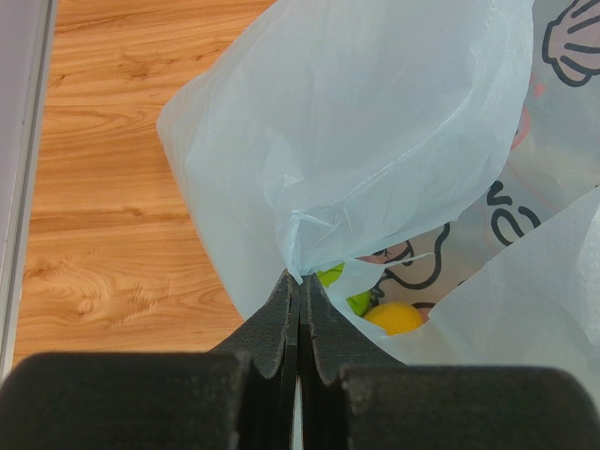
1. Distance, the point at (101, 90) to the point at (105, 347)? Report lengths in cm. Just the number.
28.1
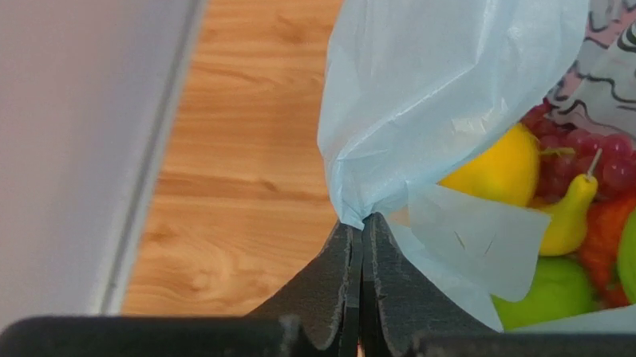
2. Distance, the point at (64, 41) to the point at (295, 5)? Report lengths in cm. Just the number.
22.7
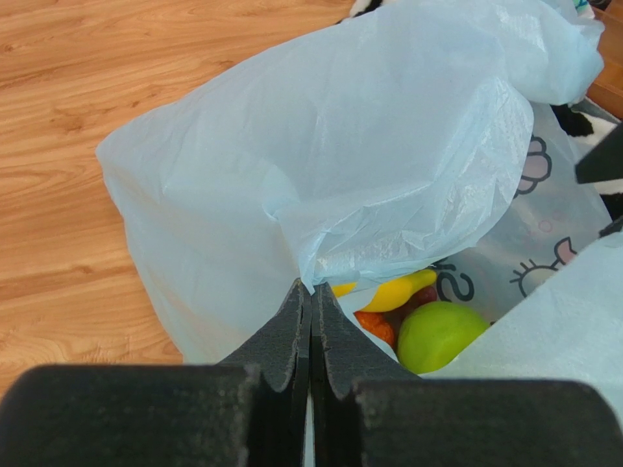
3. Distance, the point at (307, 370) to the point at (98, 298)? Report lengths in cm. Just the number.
38.0
